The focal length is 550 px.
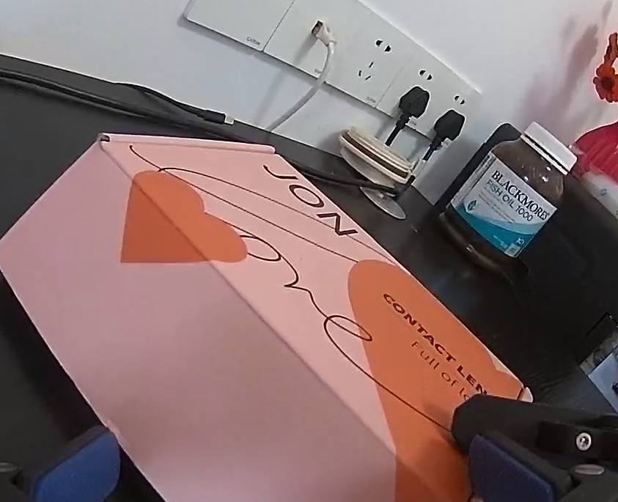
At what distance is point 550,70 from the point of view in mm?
750

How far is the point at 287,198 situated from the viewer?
22.9cm

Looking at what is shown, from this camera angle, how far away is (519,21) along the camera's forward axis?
644 mm

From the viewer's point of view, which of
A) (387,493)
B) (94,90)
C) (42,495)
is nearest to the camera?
(42,495)

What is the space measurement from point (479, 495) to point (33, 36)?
41.2 centimetres

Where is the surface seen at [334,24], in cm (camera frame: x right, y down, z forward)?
(2.6, -22.1, 50.2)

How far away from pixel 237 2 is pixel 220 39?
0.037 m

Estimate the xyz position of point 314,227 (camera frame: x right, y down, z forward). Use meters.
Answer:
(0.002, -0.009, 0.220)

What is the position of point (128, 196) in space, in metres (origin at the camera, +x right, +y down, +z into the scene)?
(-0.057, -0.018, 0.168)

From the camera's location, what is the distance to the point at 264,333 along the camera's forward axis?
14.8 cm

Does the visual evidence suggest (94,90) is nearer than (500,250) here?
Yes

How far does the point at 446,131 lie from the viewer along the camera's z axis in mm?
685

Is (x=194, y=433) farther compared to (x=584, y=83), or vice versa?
(x=584, y=83)

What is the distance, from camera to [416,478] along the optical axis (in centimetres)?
13.2

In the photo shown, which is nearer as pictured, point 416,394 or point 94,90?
point 416,394

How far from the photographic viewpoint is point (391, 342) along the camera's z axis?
181mm

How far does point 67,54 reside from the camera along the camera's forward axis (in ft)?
1.263

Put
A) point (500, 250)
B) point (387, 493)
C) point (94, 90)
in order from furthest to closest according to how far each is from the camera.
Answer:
point (500, 250) → point (94, 90) → point (387, 493)

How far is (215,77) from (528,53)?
46.3cm

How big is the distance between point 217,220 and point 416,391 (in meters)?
0.084

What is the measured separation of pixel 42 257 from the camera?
0.172 m

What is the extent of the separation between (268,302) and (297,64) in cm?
40.7

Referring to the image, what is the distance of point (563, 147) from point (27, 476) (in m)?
0.589
